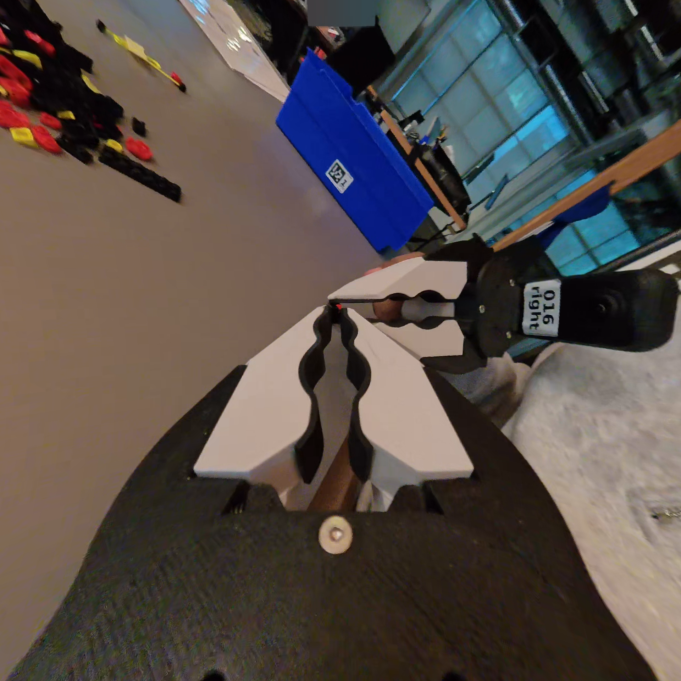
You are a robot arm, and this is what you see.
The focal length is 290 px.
What's the depth of pixel x=115, y=330 in this frame? Reply in plain English. It's roughly 14.5 centimetres from the lens.
Pick the nearer of pixel x=416, y=348 and pixel x=190, y=154. Reply in plain English. Pixel x=416, y=348.
Give me the depth of pixel x=643, y=194. Reply in plain English. Roughly 400.4 centimetres.
Pixel x=363, y=392 and pixel x=464, y=436: which is further from the camera? Reply in plain English. Pixel x=363, y=392 is the farther one.
what depth is pixel x=532, y=70 at
Reply in plain English. I'd estimate 472.0 centimetres.
